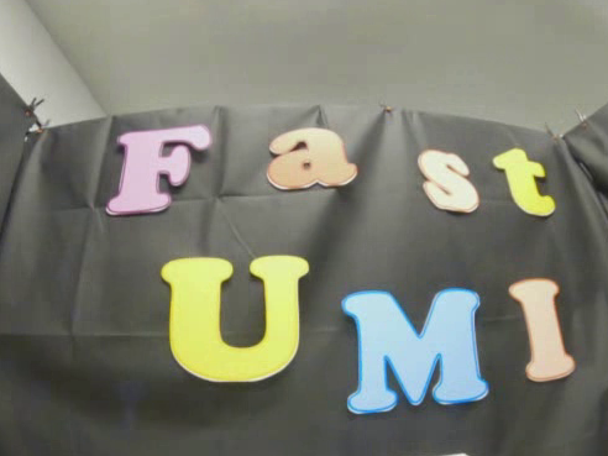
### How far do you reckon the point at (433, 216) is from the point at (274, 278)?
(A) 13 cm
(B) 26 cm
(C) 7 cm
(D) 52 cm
(D) 52 cm

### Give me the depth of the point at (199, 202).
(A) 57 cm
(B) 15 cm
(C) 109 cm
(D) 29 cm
(C) 109 cm

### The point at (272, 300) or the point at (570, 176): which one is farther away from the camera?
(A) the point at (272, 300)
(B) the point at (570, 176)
(B) the point at (570, 176)

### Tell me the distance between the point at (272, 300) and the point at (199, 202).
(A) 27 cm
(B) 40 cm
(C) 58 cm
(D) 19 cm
(B) 40 cm

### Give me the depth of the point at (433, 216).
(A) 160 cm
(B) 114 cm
(B) 114 cm

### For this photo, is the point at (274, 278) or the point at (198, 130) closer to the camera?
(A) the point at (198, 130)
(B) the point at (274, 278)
(B) the point at (274, 278)

